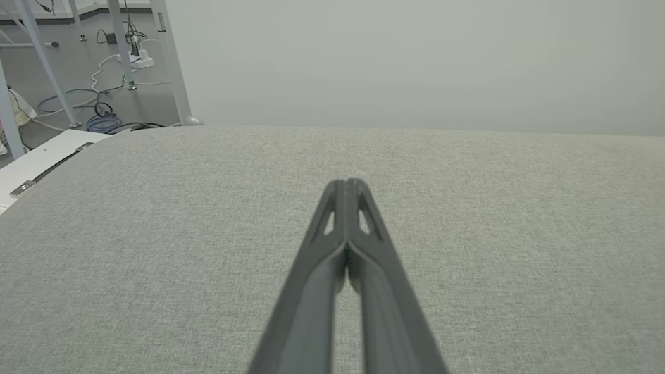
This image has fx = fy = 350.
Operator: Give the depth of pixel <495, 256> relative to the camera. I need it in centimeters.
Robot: 27.6 cm
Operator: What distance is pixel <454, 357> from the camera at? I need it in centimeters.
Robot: 21.8 cm
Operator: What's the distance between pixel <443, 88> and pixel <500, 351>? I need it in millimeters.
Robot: 535 mm
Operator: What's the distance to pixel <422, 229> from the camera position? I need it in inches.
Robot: 11.7 in
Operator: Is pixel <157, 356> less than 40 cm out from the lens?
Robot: Yes
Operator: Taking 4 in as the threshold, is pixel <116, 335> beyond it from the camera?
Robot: Yes
